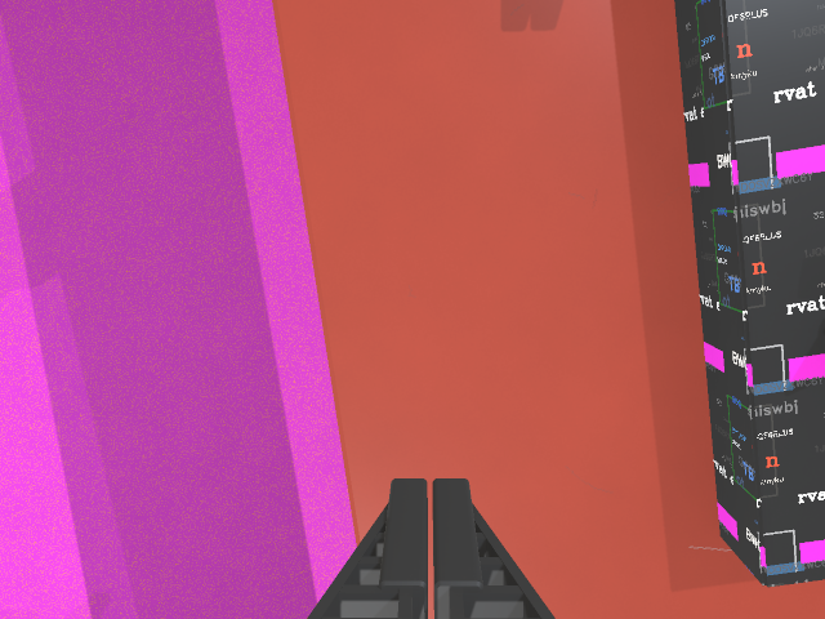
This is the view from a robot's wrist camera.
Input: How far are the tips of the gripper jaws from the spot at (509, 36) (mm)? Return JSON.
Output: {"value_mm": 146}
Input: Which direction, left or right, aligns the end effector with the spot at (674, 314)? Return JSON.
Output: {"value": "right"}
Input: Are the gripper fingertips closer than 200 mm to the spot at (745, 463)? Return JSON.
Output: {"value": true}
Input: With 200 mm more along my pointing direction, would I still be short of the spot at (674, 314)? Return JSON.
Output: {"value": false}
